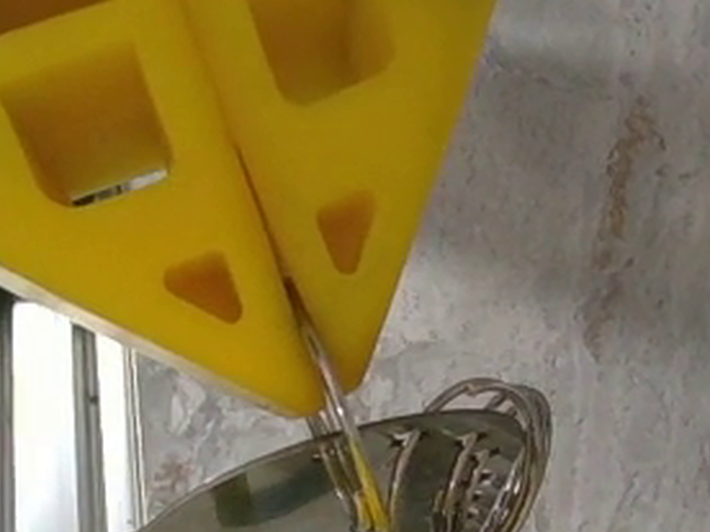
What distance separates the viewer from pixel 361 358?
0.084 metres

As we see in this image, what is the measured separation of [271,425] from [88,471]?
0.208ft

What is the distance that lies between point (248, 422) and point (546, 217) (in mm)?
142

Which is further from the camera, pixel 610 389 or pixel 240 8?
pixel 610 389

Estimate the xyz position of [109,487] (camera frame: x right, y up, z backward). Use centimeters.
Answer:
(-8.2, -7.4, -33.5)

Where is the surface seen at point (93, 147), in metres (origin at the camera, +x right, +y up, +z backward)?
(-0.022, 0.010, -0.083)

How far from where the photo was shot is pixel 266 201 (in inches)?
3.09

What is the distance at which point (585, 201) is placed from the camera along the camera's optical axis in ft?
1.313

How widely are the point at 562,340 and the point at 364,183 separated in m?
0.301

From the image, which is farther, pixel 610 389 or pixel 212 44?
pixel 610 389

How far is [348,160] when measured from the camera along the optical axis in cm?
7.9

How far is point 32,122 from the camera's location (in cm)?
7.7

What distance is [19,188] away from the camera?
0.241 feet

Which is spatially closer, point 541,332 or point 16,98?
point 16,98

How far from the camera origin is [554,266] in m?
0.385

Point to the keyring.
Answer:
[338, 422]

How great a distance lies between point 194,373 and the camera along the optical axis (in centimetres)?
8.6

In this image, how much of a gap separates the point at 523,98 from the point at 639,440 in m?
0.152
